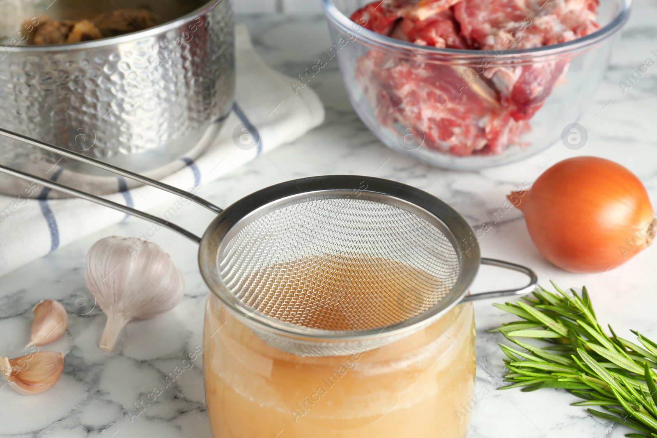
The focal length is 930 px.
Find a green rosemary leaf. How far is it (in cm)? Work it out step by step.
Pixel: (543, 352)
Opposite edges: (506, 337), (573, 364)
Size in the image = √((573 - 506)² + (364 - 337)²) = 72 px
Physical size ≈ 3.0 cm
Depth = focal length × physical size / size in the image = 930 × 3.0 / 72 = 38.8 cm
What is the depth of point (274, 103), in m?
0.56
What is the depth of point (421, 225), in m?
0.36
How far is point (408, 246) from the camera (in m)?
0.37
